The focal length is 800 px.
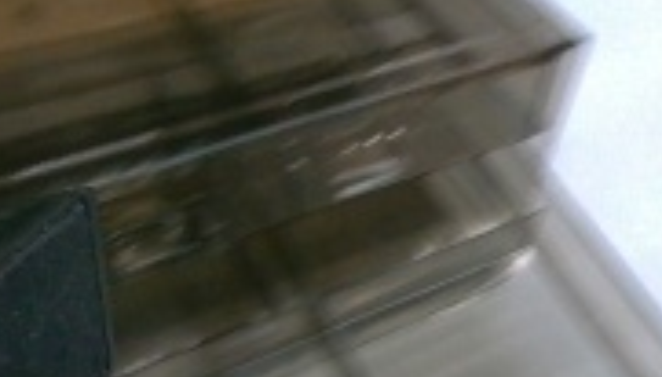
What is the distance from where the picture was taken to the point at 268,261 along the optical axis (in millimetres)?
242

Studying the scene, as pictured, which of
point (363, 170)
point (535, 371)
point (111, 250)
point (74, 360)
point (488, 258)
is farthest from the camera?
point (535, 371)

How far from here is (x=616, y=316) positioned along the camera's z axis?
0.872 feet

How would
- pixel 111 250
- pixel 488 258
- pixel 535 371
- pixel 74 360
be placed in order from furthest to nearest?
pixel 535 371
pixel 488 258
pixel 111 250
pixel 74 360

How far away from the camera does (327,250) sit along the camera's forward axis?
0.25 m

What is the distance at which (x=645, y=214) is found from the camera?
0.980ft

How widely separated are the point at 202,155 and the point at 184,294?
0.07 metres

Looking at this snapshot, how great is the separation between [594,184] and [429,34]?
10.7 centimetres

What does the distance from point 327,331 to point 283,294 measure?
0.02 m

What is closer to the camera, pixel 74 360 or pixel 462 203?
pixel 74 360

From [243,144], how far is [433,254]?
0.283 ft

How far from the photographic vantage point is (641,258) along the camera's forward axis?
0.28 m

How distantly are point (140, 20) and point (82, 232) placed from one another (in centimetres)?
19.6

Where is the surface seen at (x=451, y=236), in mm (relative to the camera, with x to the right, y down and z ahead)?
(38, 15, 245)

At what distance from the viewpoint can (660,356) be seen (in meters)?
0.26

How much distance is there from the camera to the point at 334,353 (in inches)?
9.90

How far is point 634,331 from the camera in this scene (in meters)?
0.26

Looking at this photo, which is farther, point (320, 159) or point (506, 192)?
point (506, 192)

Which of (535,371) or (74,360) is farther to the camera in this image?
(535,371)

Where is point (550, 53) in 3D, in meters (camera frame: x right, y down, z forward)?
(0.056, -0.034, 0.197)

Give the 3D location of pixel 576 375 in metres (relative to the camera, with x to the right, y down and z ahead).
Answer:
(0.080, 0.061, 0.250)

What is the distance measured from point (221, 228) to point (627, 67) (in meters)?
0.26

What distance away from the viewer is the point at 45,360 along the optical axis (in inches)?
3.09
